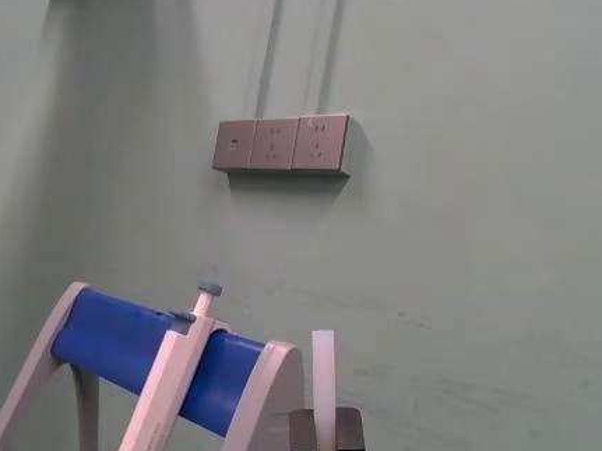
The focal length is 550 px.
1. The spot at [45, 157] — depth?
Estimated at 1353 mm.
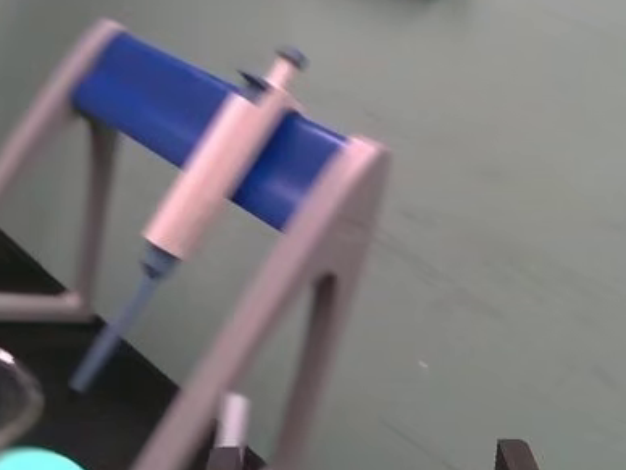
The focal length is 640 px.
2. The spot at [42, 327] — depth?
Estimated at 578 mm.
